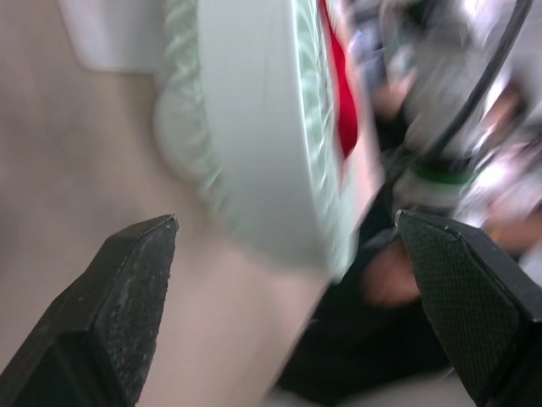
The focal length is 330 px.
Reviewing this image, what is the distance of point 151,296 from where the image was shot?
0.076 meters

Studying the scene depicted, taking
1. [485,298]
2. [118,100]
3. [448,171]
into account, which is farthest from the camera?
[448,171]

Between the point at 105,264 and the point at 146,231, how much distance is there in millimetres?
15

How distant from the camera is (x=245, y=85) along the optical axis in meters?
0.081

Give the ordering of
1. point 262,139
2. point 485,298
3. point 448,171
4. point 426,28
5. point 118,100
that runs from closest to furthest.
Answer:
point 485,298, point 262,139, point 118,100, point 426,28, point 448,171

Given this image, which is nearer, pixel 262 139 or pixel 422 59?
pixel 262 139

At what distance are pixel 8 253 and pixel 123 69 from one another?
8.3 centimetres

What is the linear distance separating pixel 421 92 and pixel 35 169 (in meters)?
0.211

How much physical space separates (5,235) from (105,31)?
8.6cm

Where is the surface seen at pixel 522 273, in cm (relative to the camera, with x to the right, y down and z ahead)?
(4.8, 1.4, 6.3)

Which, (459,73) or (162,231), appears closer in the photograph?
(162,231)

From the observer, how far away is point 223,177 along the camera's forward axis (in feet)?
0.312

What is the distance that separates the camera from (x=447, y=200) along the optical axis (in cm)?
26.6

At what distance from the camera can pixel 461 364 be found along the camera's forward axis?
0.233 feet

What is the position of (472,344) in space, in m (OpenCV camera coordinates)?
(0.041, 0.029, 0.067)

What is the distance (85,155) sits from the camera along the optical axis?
0.380 ft

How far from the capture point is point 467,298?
6.8 cm

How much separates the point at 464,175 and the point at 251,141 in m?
0.226

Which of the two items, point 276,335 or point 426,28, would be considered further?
point 276,335

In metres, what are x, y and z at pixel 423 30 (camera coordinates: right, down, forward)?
(0.083, -0.096, 0.183)

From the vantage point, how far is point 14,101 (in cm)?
9.6

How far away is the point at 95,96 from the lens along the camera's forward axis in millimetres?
122

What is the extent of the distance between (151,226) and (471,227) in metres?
0.078
